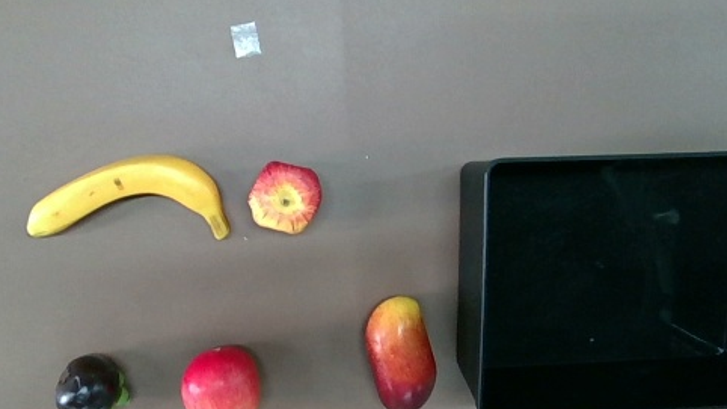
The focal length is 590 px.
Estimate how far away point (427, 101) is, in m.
0.570
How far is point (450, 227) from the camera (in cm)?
59.7
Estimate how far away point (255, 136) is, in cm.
56.8
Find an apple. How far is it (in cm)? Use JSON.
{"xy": [285, 196], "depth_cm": 52.1}
